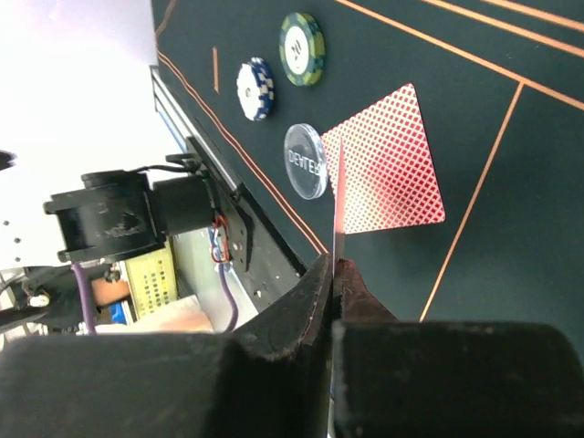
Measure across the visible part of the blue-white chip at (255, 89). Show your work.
Physical span ≈ 4.3 cm
Edges: (252, 58), (258, 119)
Apparent span = sqrt((258 - 252)^2 + (119 - 58)^2) = 61 px
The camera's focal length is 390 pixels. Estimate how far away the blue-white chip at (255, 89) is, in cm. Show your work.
Distance from the camera = focal length * physical span / apparent span = 390 * 4.3 / 61 = 27.5 cm
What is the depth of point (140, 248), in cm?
38.6
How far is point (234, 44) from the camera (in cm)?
32.1
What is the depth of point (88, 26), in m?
0.545
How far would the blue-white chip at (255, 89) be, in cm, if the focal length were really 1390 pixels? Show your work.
Distance from the camera = focal length * physical span / apparent span = 1390 * 4.3 / 61 = 98.0 cm
